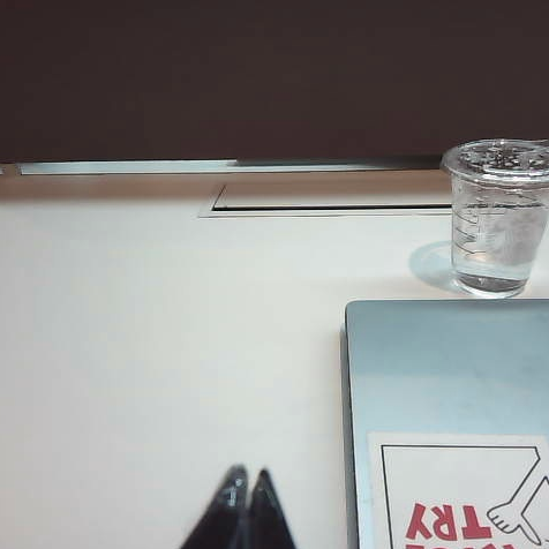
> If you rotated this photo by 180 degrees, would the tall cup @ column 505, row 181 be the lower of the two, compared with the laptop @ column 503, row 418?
yes
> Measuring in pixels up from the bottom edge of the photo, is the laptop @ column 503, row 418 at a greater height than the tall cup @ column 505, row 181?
no
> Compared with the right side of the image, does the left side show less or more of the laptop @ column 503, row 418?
less
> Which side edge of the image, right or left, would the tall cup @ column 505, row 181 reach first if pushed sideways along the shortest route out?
right
